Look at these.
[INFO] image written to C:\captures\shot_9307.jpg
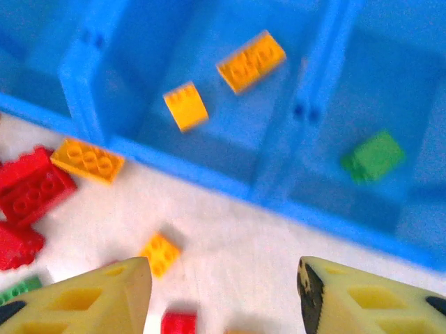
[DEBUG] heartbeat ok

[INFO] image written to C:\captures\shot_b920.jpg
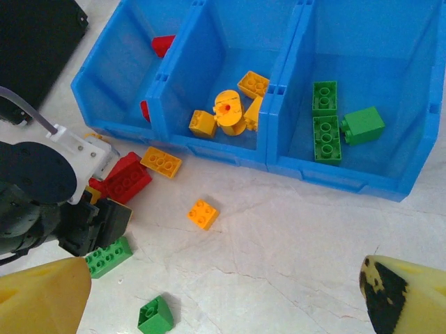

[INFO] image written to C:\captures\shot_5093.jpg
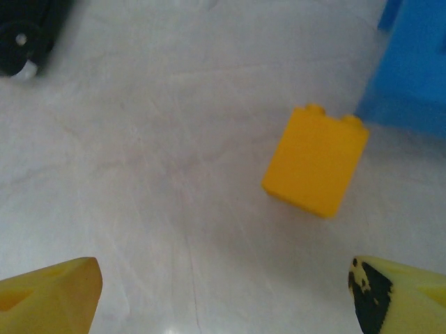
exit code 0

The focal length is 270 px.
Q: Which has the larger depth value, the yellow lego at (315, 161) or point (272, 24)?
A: point (272, 24)
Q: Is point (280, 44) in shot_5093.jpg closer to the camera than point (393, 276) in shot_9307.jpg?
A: yes
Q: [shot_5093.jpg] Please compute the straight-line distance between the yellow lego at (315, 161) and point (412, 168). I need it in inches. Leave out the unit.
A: 2
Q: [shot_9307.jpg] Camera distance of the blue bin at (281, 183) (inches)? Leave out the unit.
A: 8
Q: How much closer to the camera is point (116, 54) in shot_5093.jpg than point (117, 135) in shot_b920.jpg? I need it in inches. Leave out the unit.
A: 10
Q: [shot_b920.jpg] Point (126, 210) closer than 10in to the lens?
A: no
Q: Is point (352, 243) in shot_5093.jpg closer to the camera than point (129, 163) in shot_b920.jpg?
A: yes
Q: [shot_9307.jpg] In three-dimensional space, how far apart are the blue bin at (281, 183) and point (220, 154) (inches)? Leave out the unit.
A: 4
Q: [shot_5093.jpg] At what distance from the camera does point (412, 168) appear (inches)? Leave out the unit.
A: 5
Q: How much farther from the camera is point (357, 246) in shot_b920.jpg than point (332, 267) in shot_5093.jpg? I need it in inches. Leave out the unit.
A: 8
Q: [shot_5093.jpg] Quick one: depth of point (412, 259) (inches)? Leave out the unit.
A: 5
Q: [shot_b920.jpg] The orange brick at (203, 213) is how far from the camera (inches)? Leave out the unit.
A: 15
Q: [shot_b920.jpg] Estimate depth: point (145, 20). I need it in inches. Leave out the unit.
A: 19
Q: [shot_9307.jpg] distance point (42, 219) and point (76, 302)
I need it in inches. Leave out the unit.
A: 10
